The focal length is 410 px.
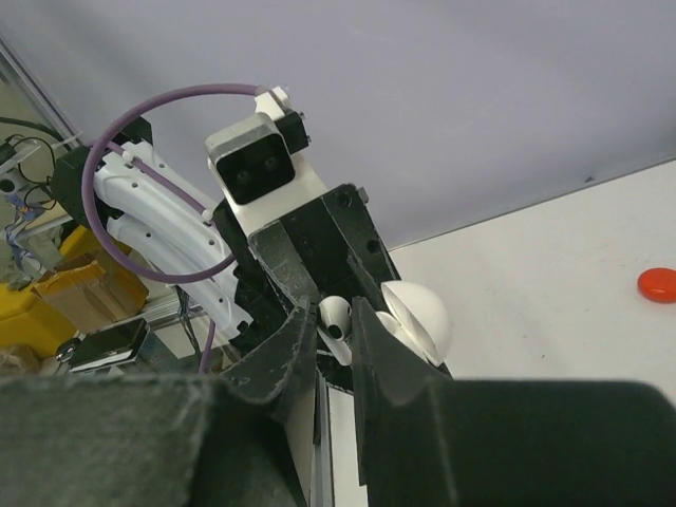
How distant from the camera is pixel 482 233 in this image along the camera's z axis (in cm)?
69.6

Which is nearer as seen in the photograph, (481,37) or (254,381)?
(254,381)

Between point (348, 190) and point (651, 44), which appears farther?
point (651, 44)

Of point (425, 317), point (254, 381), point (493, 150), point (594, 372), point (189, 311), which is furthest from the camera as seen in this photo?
point (189, 311)

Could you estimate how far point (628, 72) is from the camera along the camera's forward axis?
66.2 cm

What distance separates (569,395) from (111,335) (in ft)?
3.055

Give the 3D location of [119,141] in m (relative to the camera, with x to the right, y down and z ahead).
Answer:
(-0.225, -0.118, 0.417)

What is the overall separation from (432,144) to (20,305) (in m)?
2.298

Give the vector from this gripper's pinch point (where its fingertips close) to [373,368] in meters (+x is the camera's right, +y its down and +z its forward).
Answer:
(0.008, 0.005, -0.066)

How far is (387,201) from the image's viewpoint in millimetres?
783

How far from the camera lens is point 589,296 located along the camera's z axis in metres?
0.528

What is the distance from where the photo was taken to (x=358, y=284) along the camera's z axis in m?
0.235

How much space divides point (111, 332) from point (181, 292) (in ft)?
0.563

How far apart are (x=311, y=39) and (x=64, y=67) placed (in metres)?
0.375

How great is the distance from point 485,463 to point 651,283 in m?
0.588

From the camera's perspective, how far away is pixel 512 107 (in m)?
0.689

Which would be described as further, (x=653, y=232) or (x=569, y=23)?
(x=569, y=23)

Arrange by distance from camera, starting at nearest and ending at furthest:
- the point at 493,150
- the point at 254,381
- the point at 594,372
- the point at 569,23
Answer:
the point at 254,381
the point at 594,372
the point at 569,23
the point at 493,150

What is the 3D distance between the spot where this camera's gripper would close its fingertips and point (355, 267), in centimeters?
7.5

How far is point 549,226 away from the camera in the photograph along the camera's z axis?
0.652 m

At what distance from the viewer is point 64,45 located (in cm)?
59.9

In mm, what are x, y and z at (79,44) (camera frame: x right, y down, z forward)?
(-383, -311, 599)

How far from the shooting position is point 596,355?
46.5 cm

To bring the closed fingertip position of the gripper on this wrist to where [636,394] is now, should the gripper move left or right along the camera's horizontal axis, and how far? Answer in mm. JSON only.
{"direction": "right", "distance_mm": 26}

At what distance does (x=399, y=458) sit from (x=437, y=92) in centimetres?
69.6

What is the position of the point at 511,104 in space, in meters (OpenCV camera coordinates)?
(0.289, -0.256, 0.685)

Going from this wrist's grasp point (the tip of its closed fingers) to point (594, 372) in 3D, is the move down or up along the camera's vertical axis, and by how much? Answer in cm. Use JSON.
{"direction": "down", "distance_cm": 11.1}
